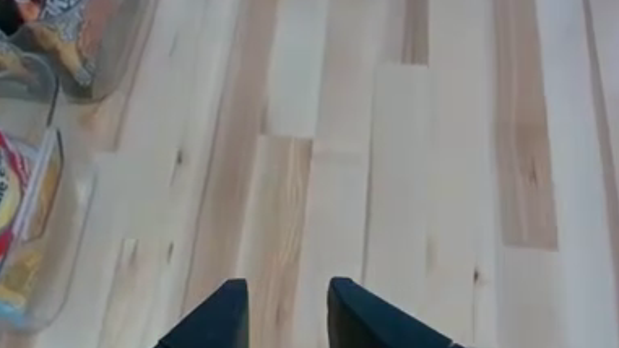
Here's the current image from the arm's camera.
Distance of the surface at (497, 303) from the lens?
36.6 cm
Using depth, how far is the surface at (497, 208) from the surface at (400, 327)?
34.0 cm
What's the depth of the surface at (25, 33) in this frame?
38.5 cm
What distance separates the surface at (315, 117) from the camera?
43.4 cm
How far into the scene is the surface at (51, 83), counting from the camera?
42.4 cm
If I'm looking through this camera, how far away is the surface at (393, 31)?
47.8 cm
